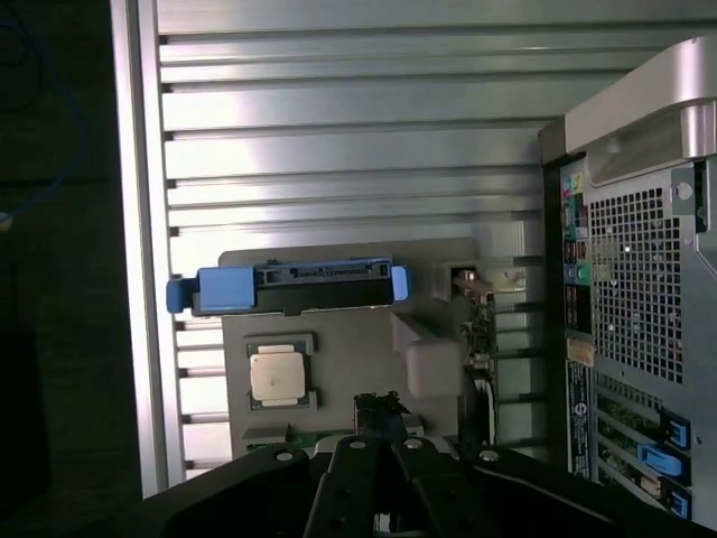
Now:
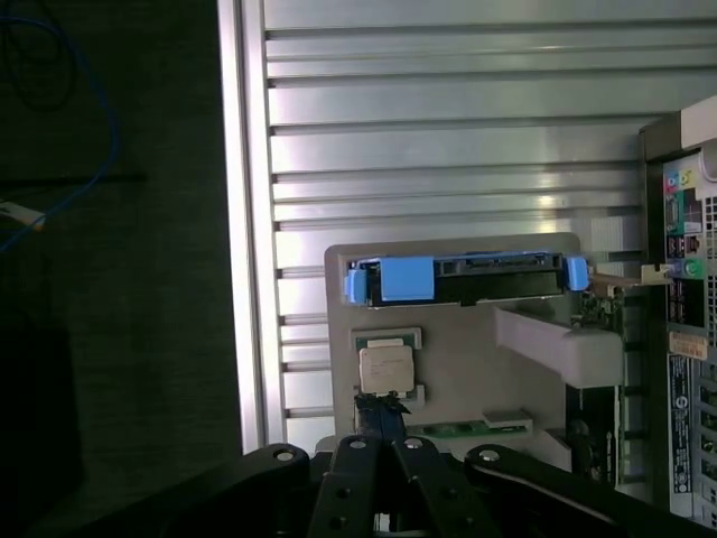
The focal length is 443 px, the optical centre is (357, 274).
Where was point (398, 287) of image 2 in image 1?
[216, 296]
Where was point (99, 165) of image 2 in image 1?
[66, 167]
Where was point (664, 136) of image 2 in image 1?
[554, 140]
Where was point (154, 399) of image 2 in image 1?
[122, 401]
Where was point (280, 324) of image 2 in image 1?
[177, 330]
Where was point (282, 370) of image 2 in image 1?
[179, 376]
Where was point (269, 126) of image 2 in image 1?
[164, 131]
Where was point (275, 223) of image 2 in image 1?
[170, 229]
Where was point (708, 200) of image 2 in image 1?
[592, 205]
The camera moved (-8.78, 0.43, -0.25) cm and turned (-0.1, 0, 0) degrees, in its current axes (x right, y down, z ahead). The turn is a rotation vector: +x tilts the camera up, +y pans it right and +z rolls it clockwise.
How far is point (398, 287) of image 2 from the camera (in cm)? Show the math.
Match in image 1: (216, 296)
Lens distortion: small
Without the rotation = (216, 296) rotated by (0.1, 0, 0) degrees = (216, 295)
Disparity in x = 216 − 398 = -182 px
Pixels from centre = 216 − 357 = -141 px
Depth = (focal length × move right − pixels from centre × move ahead) / disparity = (443 × (-8.78) − (-141) × (-0.25)) / (-182) = (-3889.54 − 35.25) / (-182) = -3924.79 / (-182) = 21.6 cm
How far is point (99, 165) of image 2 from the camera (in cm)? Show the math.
Match in image 1: (66, 167)
Lens distortion: small
Without the rotation = (66, 167) rotated by (0.1, 0, 0) degrees = (66, 166)
Disparity in x = 66 − 99 = -33 px
Pixels from centre = 66 − 357 = -291 px
Depth = (focal length × move right − pixels from centre × move ahead) / disparity = (443 × (-8.78) − (-291) × (-0.25)) / (-33) = (-3889.54 − 72.75) / (-33) = -3962.29 / (-33) = 120.1 cm
